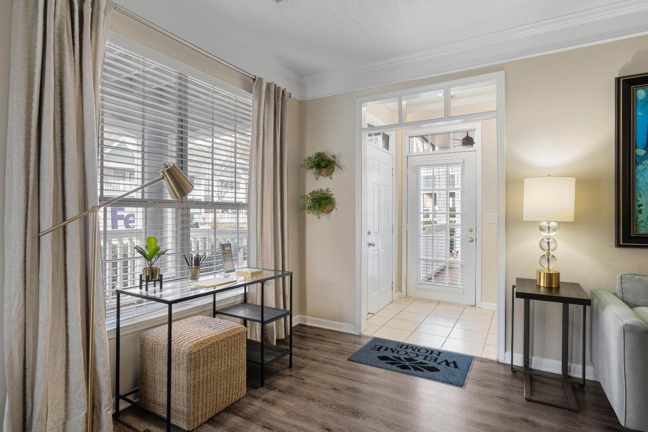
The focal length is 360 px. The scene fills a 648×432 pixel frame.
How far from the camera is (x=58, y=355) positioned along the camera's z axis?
72.8 inches

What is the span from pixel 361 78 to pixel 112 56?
2.23 m

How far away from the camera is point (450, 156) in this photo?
15.6ft

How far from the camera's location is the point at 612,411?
224 centimetres

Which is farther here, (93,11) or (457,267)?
(457,267)

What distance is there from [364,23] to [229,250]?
6.82ft

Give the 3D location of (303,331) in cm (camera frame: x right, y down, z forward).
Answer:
(-21, 119, 371)

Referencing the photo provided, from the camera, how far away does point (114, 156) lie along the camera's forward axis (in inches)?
89.0

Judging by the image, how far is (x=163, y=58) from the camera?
98.4 inches

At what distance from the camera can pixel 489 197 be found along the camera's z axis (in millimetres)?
4523

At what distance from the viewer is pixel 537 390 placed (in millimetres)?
2518

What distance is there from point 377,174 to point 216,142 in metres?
2.08

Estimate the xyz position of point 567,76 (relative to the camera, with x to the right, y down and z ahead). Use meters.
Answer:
(1.85, -1.06, 2.74)

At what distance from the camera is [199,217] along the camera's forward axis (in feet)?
9.38

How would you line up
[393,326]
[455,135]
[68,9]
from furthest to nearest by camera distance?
[455,135], [393,326], [68,9]

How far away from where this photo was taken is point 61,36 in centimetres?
184

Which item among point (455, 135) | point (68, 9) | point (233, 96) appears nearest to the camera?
point (68, 9)

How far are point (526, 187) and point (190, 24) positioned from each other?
9.02 feet

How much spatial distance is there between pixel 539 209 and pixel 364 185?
1716mm

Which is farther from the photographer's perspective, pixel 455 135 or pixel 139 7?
pixel 455 135

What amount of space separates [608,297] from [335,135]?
8.61 feet

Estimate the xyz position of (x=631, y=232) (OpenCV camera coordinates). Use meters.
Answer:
(2.16, 0.11, 2.52)

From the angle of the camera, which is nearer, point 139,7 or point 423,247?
point 139,7
